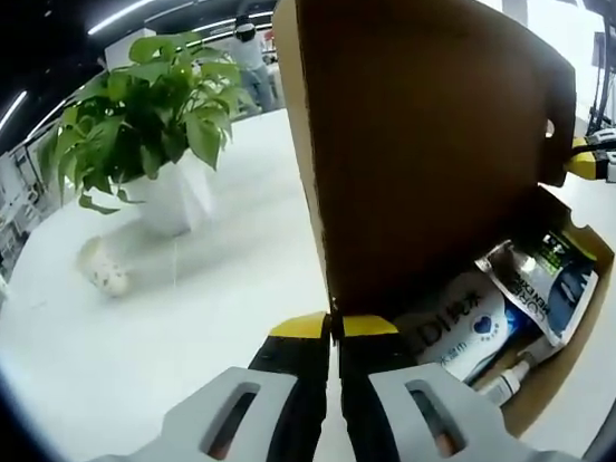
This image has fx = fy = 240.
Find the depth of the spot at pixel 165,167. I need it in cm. About 28.2 centimeters from the camera.
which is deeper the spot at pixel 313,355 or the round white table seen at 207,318 That would be the round white table seen at 207,318.
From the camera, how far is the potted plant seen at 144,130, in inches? Roughly 8.8 inches from the viewpoint.
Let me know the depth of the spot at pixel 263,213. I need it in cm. It's about 37.2 centimeters away.
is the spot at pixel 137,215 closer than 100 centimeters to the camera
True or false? true
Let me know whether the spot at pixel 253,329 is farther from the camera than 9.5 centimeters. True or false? true
